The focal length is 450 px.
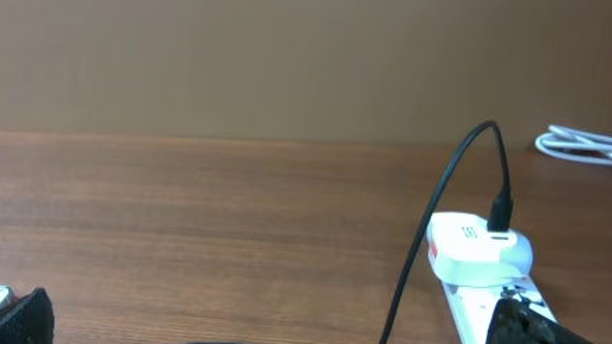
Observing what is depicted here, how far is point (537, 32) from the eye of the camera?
57.0cm

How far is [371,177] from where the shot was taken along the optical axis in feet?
1.807

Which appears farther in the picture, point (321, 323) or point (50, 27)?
point (50, 27)

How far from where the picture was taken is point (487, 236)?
35.1 cm

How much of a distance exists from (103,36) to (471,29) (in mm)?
471

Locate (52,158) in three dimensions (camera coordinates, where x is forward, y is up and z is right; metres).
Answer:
(0.565, 0.018, -0.332)

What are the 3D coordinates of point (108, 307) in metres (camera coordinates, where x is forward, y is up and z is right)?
(0.344, -0.105, -0.154)

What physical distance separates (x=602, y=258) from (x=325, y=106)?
0.348m

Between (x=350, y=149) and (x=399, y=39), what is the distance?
155 mm

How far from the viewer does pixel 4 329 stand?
0.247 feet

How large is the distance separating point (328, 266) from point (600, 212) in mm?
310

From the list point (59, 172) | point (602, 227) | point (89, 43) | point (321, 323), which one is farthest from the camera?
point (89, 43)

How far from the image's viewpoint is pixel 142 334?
0.323 metres

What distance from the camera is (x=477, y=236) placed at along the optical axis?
0.351 metres

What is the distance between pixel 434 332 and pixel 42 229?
0.368m

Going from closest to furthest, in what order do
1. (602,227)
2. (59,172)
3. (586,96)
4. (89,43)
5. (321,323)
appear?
(321,323), (602,227), (59,172), (89,43), (586,96)

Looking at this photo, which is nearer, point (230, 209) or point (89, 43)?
point (230, 209)

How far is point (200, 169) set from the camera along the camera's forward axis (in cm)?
55.3

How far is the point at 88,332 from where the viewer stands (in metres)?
0.321

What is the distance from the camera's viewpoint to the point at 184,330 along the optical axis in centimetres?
33.0

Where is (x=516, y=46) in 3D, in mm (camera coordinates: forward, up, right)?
(579, 158, 263)

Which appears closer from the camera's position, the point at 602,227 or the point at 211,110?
the point at 602,227

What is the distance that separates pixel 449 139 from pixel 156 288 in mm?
444
